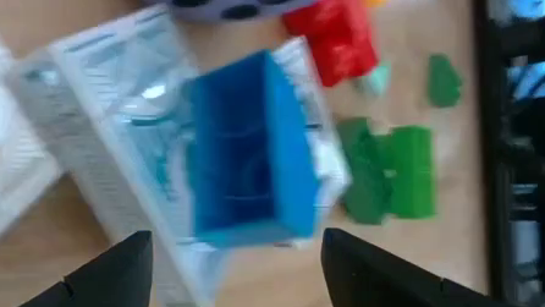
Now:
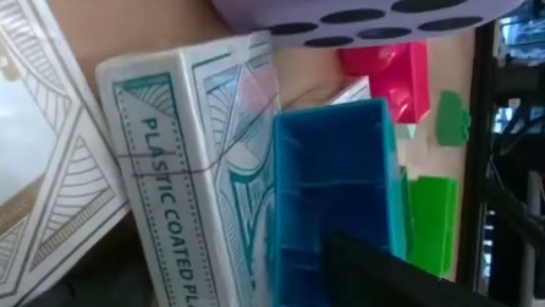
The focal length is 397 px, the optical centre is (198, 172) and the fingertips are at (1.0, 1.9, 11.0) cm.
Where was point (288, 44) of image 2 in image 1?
[208, 18]
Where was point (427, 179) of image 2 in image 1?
[398, 130]
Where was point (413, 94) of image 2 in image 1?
[358, 48]
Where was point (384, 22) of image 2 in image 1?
out of view
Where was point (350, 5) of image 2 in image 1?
out of view
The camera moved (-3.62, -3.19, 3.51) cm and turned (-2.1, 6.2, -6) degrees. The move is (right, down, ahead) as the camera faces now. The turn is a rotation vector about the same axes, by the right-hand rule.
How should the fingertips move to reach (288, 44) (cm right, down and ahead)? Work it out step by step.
In image 1: (208, 18)
Lens distortion: small
Corrected for the turn = (208, 18) rotated by (2.1, -6.2, 6) degrees = (182, 1)
Parallax in x = 182 - 288 = -106 px
Pixels from centre = 182 - 198 = -16 px
Depth = (focal length * move right - pixels from centre * move ahead) / parallax = (397 * (-3.62) - (-16) * 3.51) / (-106) = (-1437.14 - (-56.16)) / (-106) = -1380.98 / (-106) = 13.0 cm
Right of the camera = (x - centre x) * depth / focal length = (288 - 198) * 13.0 / 397 = 2.9 cm
Down from the camera = (y - centre y) * depth / focal length = (44 - 172) * 13.0 / 397 = -4.2 cm
From the fingertips = (right, down, depth) - fingertips = (2.9, -4.2, 13.0) - (1.0, 1.9, 11.0) = (1.9, -6.1, 2.0) cm
Is that point where the fingertips would close? no
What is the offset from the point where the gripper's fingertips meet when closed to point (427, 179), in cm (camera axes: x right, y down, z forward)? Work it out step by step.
In image 1: (398, 130)
Lens distortion: small
Corrected for the turn = (398, 130) rotated by (2.1, -6.2, 6) degrees = (351, 136)
Parallax in x = 351 - 427 = -76 px
Pixels from centre = 351 - 198 = 153 px
Depth = (focal length * move right - pixels from centre * move ahead) / parallax = (397 * (-3.62) - 153 * 3.51) / (-76) = (-1437.14 - 537.03) / (-76) = -1974.17 / (-76) = 26.0 cm
Right of the camera ~ 15.1 cm
Down from the camera ~ 0.4 cm
From the fingertips = (right, down, depth) - fingertips = (15.1, 0.4, 26.0) - (1.0, 1.9, 11.0) = (14.1, -1.5, 15.0) cm
Is that point where the fingertips would close? no
